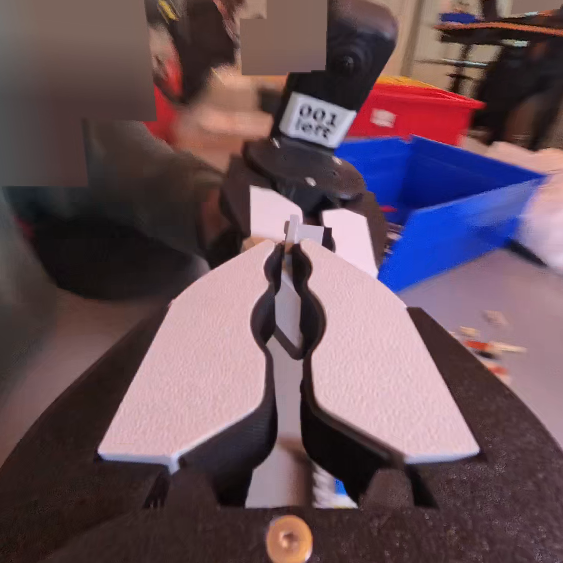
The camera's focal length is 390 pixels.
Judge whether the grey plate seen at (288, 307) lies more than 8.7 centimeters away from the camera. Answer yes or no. Yes.
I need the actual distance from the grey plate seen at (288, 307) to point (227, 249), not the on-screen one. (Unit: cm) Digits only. 7.9
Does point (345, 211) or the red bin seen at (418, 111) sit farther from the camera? red bin seen at (418, 111)
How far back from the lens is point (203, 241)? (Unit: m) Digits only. 0.312
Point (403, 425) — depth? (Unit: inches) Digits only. 2.7
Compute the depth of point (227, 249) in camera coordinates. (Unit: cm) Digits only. 21.3
